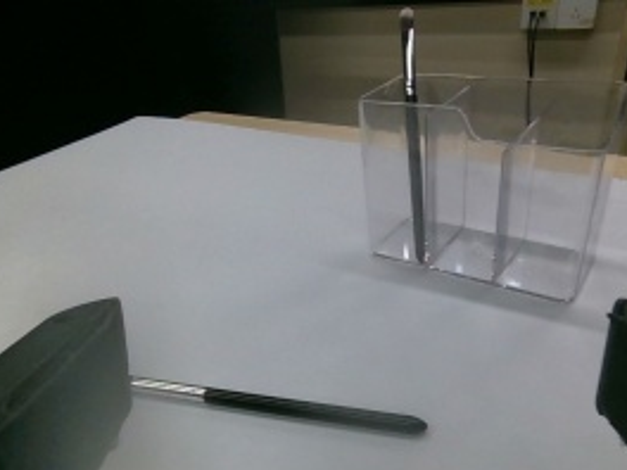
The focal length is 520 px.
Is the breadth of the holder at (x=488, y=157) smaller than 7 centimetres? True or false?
false
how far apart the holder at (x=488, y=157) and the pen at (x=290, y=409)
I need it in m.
Somewhere around 0.155 metres.
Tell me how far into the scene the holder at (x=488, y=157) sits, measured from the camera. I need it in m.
Approximately 0.255 metres.
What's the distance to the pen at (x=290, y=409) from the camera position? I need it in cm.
About 22.9 centimetres from the camera.
